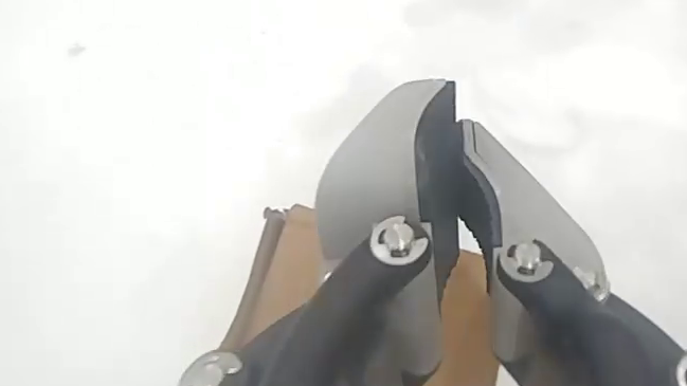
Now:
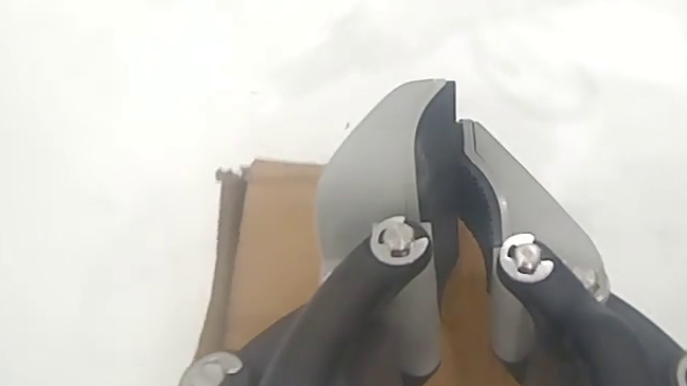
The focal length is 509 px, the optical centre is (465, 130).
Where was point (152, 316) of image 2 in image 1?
[196, 344]
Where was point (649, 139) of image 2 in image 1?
[637, 168]
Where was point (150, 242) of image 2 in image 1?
[192, 278]
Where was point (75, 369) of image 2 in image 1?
out of view
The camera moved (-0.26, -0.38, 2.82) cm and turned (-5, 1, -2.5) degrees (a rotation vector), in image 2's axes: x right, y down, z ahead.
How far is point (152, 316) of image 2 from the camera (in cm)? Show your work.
In image 1: (196, 344)
Lens distortion: too large to triangulate
Depth by eye ≈ 19.7 cm
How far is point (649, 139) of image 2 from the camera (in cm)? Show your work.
In image 1: (637, 168)
Lens distortion: small
Corrected for the turn = (637, 168) rotated by (5, -1, 2.5) degrees = (626, 131)
Disparity in x = 626 − 649 = -23 px
Pixels from centre = 626 − 465 = 161 px
Depth = (focal length × move right − pixels from centre × move ahead) / disparity = (509 × (-0.26) − 161 × 2.82) / (-23) = (-132.34 − 454.02) / (-23) = -586.36 / (-23) = 25.5 cm
